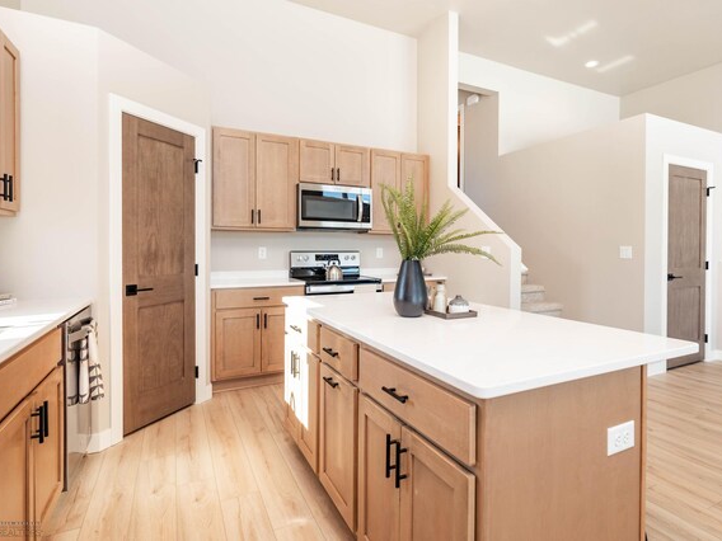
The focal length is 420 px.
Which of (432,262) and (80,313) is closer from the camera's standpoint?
(80,313)

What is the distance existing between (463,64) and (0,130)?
4.99 meters

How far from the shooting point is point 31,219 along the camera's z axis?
244cm

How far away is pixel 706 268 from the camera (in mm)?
4578

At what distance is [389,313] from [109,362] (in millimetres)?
1827

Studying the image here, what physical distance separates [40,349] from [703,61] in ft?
24.2

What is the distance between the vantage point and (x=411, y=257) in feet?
6.07

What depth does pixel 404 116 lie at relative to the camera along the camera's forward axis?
5.05 metres

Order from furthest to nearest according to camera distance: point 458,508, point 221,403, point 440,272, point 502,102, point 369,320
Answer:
point 502,102, point 440,272, point 221,403, point 369,320, point 458,508

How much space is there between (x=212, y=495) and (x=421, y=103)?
14.8 feet

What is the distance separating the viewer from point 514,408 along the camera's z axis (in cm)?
103

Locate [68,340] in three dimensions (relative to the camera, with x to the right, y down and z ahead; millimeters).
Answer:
(-1435, 346, 2114)

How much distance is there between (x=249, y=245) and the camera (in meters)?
4.22

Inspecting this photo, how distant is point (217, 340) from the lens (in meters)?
3.52

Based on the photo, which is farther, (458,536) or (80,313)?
(80,313)

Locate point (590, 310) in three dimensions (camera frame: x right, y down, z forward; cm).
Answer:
(256, 45, 463)

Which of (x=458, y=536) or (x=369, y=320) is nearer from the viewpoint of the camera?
(x=458, y=536)

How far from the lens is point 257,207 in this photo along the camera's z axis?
390 cm

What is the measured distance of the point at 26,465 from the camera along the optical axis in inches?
56.9

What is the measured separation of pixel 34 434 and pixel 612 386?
1.93 metres

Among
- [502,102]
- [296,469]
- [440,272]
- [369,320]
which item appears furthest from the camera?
[502,102]

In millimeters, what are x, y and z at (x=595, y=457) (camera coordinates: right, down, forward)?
(671, 536, 1185)

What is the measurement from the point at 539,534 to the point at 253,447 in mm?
1902
